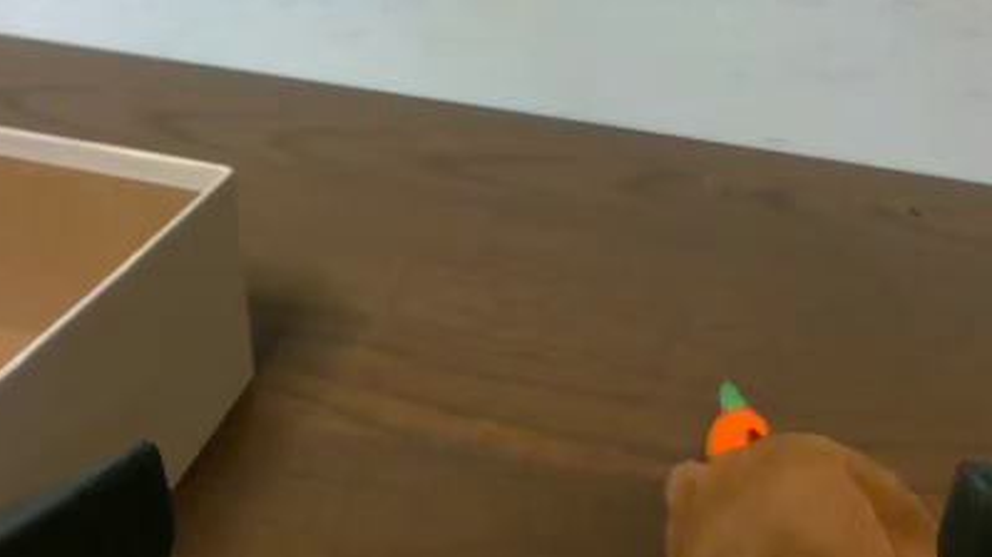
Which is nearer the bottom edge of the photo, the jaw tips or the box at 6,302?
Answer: the jaw tips
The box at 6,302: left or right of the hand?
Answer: left
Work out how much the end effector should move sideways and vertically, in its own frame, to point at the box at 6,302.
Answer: left: 23.3 centimeters / down: 10.1 centimeters
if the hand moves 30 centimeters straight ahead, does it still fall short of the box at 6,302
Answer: no
